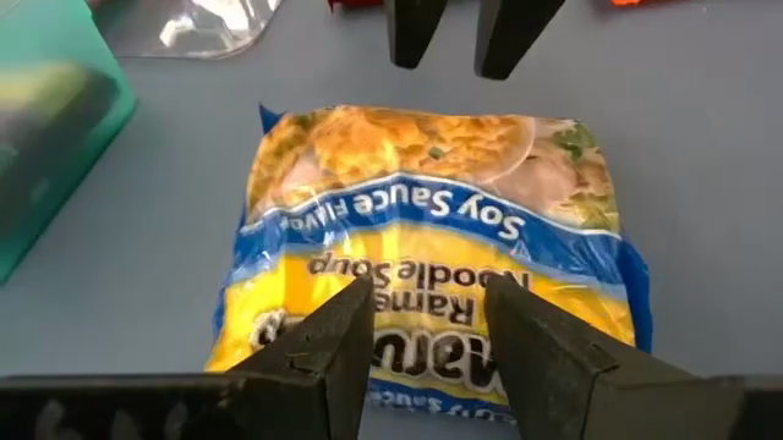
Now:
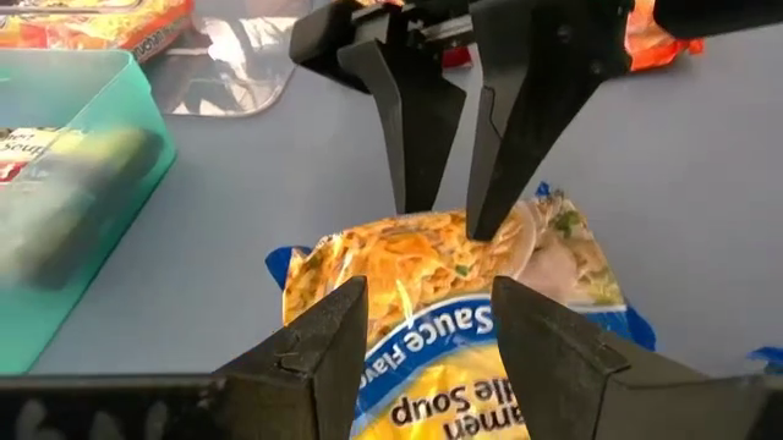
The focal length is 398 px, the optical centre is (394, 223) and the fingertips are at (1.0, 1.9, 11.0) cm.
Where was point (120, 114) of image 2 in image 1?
[49, 45]
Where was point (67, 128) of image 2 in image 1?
out of view
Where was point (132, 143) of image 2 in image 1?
[70, 84]
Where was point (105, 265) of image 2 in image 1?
[44, 235]
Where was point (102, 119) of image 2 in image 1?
[19, 50]
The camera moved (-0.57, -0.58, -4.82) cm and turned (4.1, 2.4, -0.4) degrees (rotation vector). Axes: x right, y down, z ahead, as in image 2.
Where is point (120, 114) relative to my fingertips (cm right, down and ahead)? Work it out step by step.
Match in image 1: (49, 45)
Lens distortion: small
With the camera's turn undone = (49, 45) rotated by (-4.1, -2.4, 0.4) degrees = (31, 70)
Parallax in x = 31 - 120 = -89 px
Pixels from centre = 31 - 394 = -363 px
Depth = (focal length × move right - pixels from centre × move ahead) / parallax = (398 × (-0.57) - (-363) × (-4.82)) / (-89) = (-226.86 - 1749.66) / (-89) = -1976.52 / (-89) = 22.2 cm
Right of the camera ≈ -15.5 cm
Down from the camera ≈ -6.2 cm
From the fingertips = (right, down, depth) - fingertips = (-15.5, -6.2, 22.2) - (1.0, 1.9, 11.0) = (-16.5, -8.1, 11.2) cm
Between the fingers? no
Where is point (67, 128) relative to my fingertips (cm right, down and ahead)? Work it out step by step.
Match in image 1: out of view, so can't triangulate
Estimated depth ≈ 18.9 cm
Right of the camera ≈ -15.8 cm
Down from the camera ≈ -4.6 cm
From the fingertips = (right, down, depth) - fingertips = (-15.8, -4.6, 18.9) - (1.0, 1.9, 11.0) = (-16.8, -6.5, 7.9) cm
Between the fingers? no
